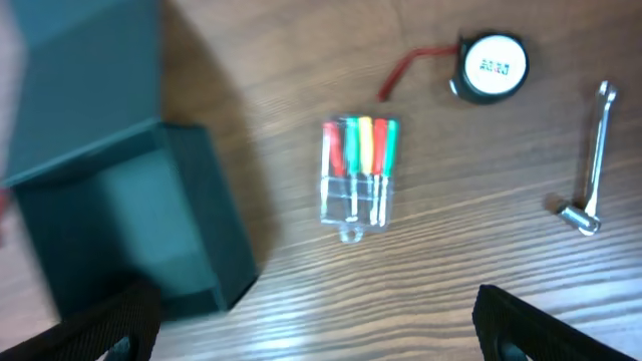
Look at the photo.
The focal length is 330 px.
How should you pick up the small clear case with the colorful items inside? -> Grip its sides gently.
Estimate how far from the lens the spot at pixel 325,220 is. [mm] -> 342
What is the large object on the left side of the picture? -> It is an open, dark teal box with its lid raised.
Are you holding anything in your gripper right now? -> No, nothing.
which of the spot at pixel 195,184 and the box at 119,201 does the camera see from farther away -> box at 119,201
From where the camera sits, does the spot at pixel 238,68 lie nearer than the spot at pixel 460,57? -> No
